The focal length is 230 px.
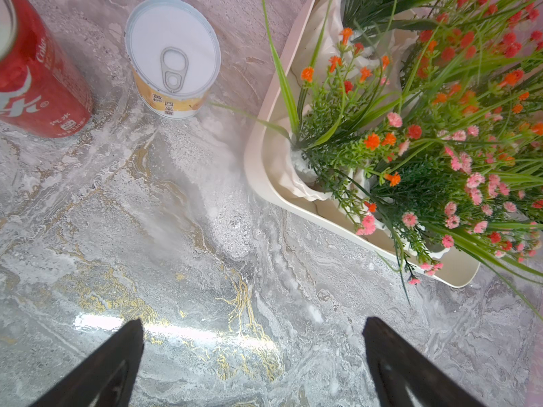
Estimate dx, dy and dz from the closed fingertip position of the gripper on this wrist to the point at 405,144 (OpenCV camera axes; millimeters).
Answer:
(97, -86, 66)

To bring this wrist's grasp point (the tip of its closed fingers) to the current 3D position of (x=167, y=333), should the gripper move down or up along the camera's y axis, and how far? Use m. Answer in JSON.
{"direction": "down", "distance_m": 0.084}

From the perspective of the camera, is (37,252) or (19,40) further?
(37,252)

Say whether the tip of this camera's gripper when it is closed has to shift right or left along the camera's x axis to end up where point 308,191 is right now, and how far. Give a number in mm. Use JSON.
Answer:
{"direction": "right", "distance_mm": 40}

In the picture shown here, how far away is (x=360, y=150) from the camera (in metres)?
0.145

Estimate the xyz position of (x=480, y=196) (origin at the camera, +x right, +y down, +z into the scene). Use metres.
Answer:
(0.154, -0.005, 0.181)

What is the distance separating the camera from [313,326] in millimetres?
324

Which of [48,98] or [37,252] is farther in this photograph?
[37,252]

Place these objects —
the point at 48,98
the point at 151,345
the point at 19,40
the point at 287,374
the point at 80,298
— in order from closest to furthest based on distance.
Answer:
the point at 19,40 < the point at 48,98 < the point at 80,298 < the point at 151,345 < the point at 287,374

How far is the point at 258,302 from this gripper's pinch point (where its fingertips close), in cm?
20.2

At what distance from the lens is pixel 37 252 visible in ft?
0.627

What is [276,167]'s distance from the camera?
21.9 centimetres

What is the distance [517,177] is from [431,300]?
0.310 m

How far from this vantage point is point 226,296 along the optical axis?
26.9 centimetres

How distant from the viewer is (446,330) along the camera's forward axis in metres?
0.451

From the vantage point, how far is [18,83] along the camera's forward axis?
11.1 centimetres

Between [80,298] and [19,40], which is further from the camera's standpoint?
[80,298]

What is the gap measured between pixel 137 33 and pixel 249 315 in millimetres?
288

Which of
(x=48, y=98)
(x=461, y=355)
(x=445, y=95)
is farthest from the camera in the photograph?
(x=461, y=355)

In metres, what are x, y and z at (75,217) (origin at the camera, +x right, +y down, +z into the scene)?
(-0.186, 0.013, 0.203)

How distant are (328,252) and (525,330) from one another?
0.593 m

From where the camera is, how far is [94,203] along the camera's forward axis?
20.8 centimetres

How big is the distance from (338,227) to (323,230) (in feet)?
0.301

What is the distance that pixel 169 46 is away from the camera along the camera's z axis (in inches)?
7.05

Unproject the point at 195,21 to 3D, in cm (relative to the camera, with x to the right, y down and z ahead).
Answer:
(-6.5, -14.4, 18.6)

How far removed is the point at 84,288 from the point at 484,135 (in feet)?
1.200

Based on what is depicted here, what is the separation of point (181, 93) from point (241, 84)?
0.334 feet
